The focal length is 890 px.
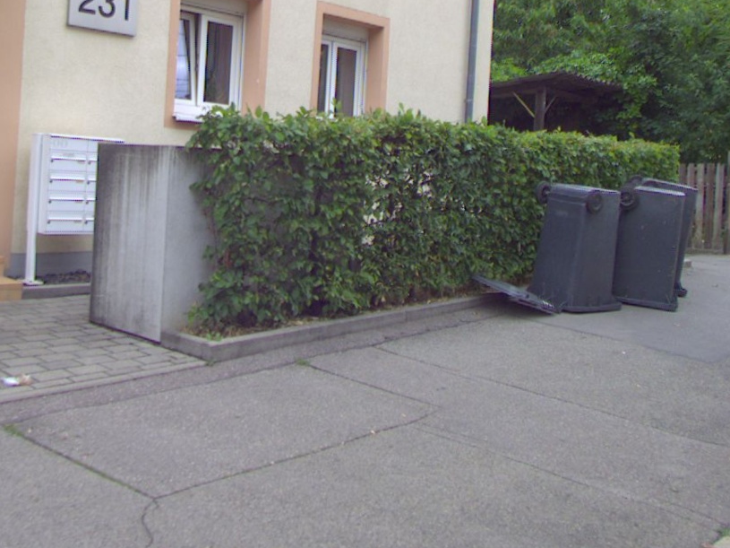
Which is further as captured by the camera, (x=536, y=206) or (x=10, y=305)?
(x=536, y=206)

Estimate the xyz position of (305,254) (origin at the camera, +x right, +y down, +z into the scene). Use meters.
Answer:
(-0.43, -0.13, 6.33)

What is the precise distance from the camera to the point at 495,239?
26.6ft

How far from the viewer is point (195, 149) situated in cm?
574

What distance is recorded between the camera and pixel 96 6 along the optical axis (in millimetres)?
7511

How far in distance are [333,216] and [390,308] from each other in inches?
36.8

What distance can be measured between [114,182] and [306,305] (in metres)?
1.66

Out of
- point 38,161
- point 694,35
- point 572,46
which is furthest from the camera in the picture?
point 572,46

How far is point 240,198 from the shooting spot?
18.4ft

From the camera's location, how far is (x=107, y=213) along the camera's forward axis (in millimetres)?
6105

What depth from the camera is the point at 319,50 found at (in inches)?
425

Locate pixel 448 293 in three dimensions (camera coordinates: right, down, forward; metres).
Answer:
(0.64, 0.15, 7.54)

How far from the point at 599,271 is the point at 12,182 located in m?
4.99

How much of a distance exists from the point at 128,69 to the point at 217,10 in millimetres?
1543

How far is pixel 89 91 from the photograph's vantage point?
768cm

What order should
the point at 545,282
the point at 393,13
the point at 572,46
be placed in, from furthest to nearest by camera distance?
the point at 572,46
the point at 393,13
the point at 545,282

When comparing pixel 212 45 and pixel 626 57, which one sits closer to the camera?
pixel 212 45

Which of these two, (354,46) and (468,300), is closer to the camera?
(468,300)

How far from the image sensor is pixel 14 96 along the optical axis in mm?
7090

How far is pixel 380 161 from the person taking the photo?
6423 mm

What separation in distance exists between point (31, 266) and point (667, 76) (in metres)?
12.5

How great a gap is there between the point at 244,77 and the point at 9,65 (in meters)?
3.00

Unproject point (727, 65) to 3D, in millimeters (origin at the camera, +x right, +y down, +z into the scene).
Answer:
(5622, -3221, 15119)
